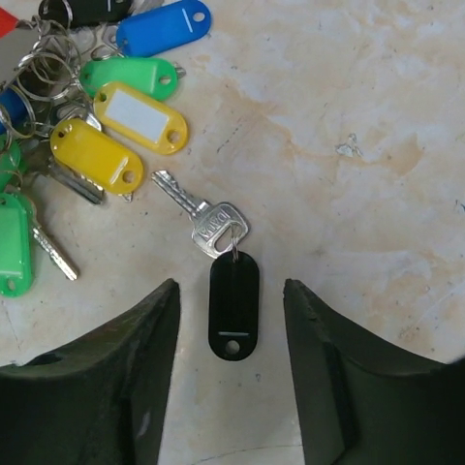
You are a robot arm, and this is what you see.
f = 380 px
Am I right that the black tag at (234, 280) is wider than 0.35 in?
Yes.
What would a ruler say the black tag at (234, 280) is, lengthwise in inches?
1.7
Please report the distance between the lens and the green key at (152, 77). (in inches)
7.2
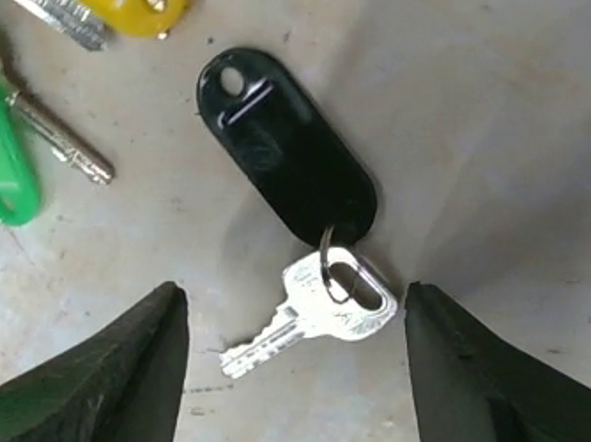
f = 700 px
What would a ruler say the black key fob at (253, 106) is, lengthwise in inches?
1.9
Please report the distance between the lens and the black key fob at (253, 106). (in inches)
5.7
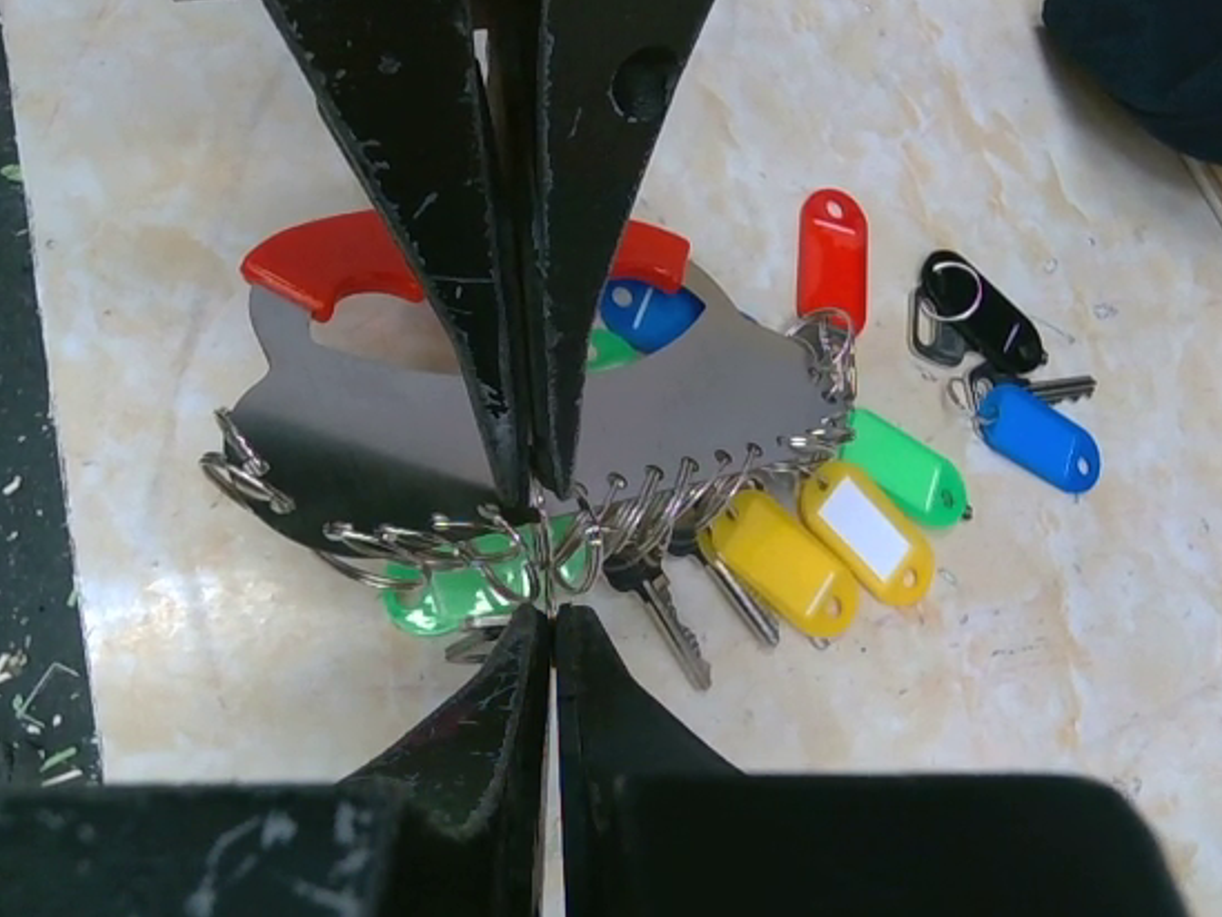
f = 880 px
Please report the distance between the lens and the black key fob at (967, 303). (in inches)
10.4
